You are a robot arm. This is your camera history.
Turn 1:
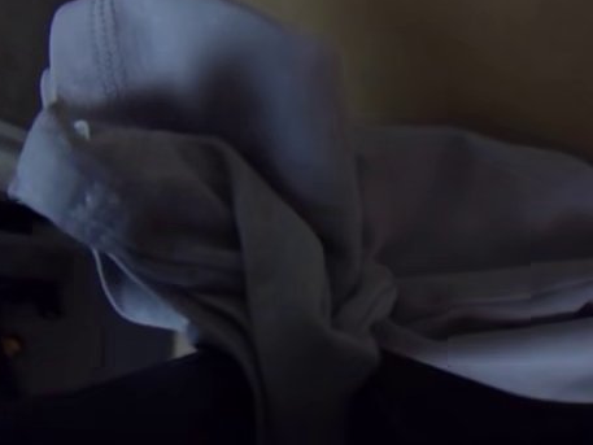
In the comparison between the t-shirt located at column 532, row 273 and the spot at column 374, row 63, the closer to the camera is the t-shirt located at column 532, row 273.
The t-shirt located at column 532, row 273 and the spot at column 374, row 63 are 11.3 cm apart.
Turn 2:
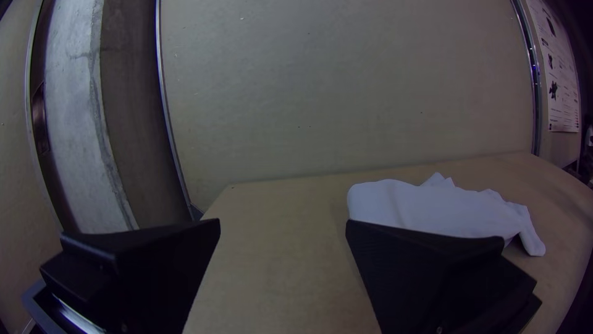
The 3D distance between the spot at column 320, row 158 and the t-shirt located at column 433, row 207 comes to 34.3 cm.
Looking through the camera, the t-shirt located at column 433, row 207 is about 27.2 cm away.
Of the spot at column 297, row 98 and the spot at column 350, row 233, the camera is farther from the spot at column 297, row 98.
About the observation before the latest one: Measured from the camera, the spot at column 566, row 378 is 13.4 cm away.
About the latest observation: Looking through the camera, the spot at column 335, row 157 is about 56.8 cm away.
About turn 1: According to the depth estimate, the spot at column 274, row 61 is 8.5 cm from the camera.
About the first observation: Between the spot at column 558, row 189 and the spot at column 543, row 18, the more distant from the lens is the spot at column 543, row 18.
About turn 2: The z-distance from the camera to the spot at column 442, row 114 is 49.0 cm.
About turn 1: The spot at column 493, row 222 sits 14.6 cm from the camera.
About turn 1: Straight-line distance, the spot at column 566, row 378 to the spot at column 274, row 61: 14.4 cm.
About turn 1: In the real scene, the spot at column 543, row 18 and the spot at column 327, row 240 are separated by 16.2 cm, point to point.
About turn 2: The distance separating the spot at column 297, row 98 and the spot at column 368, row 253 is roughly 49.8 cm.
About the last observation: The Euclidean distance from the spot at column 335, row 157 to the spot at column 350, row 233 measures 48.6 cm.
